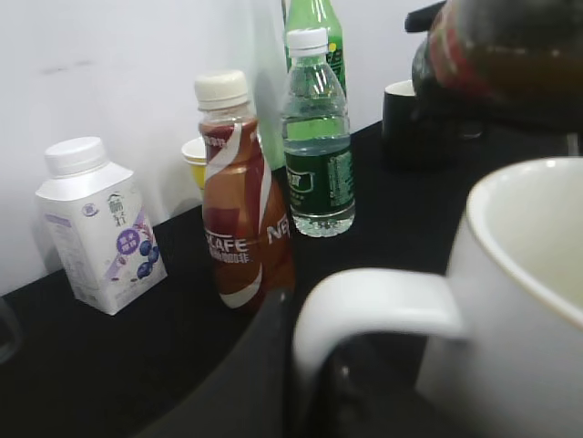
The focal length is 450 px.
To grasp the small carton, what opening width is needed? -> 2.8 in
Which one is farther, camera-wise: the yellow cup or the small carton? -> the yellow cup
The small carton: how long? -> 5.0 in
I'd like the distance from the camera to the Nescafe bottle. -> 11.0 in
